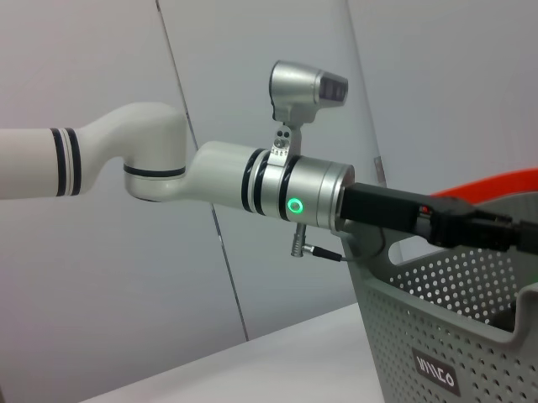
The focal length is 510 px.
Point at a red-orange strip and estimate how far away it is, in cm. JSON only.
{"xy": [501, 185], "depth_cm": 57.7}
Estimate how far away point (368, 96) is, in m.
0.855
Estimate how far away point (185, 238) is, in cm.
85.3
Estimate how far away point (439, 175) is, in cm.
75.0
